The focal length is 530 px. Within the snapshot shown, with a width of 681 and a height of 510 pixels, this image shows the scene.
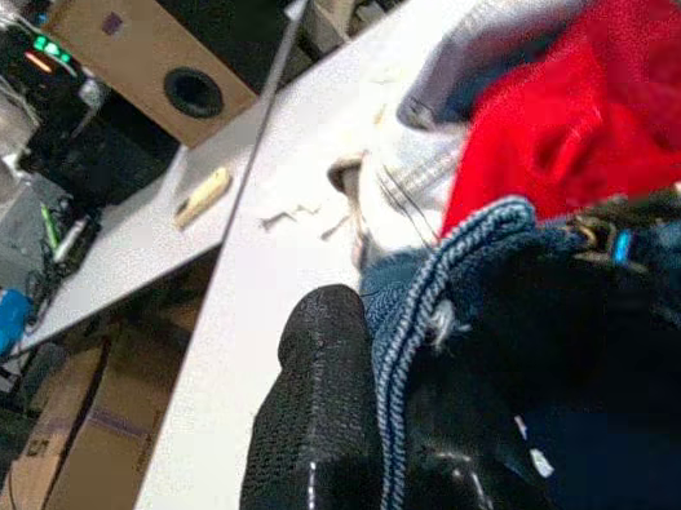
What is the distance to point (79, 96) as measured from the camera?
1071mm

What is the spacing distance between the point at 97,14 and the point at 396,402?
931 millimetres

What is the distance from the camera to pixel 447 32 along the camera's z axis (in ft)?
0.878

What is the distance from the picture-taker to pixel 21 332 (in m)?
1.159

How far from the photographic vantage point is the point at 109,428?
3.709ft

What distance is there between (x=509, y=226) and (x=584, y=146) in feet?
0.587

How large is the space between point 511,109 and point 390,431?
8.60 inches

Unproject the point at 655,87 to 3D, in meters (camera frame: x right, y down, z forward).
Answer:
(0.148, -0.079, 0.253)

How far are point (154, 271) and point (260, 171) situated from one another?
0.794 ft

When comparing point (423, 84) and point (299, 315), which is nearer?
point (299, 315)

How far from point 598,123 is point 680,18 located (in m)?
0.095

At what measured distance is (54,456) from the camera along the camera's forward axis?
42.56 inches

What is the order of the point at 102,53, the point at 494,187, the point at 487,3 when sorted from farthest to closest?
the point at 102,53
the point at 487,3
the point at 494,187

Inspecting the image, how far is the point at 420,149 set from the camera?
0.252 metres

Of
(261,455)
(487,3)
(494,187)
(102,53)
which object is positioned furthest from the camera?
(102,53)

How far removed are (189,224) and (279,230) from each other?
27.9cm

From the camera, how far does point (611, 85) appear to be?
10.27 inches

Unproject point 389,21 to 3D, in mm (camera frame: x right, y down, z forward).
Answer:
(67, -321, 733)

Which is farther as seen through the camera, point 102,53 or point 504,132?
point 102,53

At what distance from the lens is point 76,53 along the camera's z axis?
87.5cm

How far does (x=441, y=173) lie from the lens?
243 millimetres

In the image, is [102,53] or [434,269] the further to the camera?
[102,53]

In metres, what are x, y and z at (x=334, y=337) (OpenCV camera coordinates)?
(-0.001, 0.011, 0.069)
